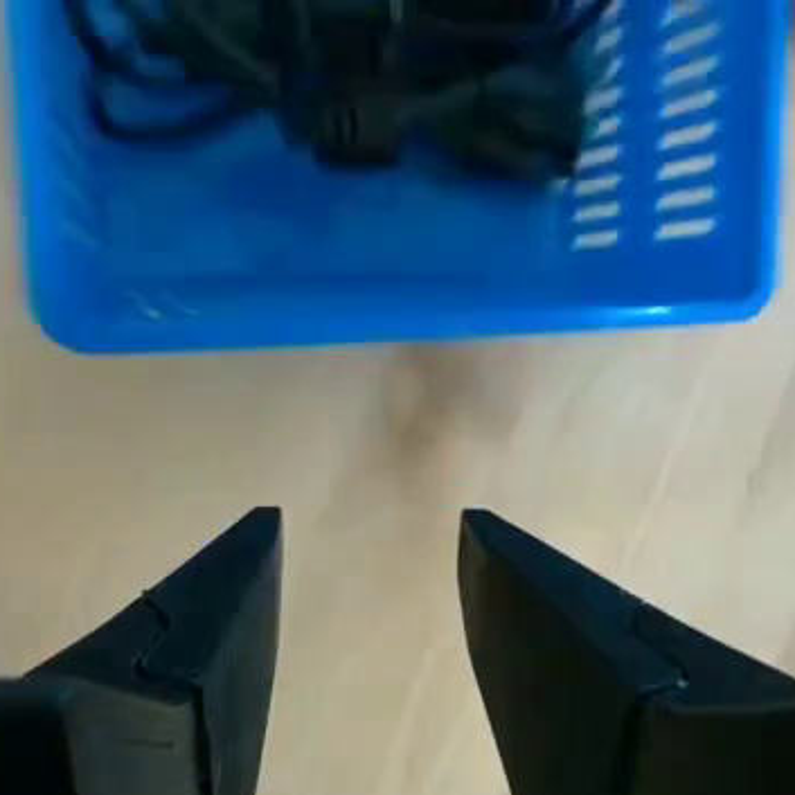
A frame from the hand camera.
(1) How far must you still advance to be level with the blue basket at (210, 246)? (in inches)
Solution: ~3.2 in.
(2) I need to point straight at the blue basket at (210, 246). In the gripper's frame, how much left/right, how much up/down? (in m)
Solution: Left 0.032 m, then up 0.033 m.
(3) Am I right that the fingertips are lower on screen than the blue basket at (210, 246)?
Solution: Yes.
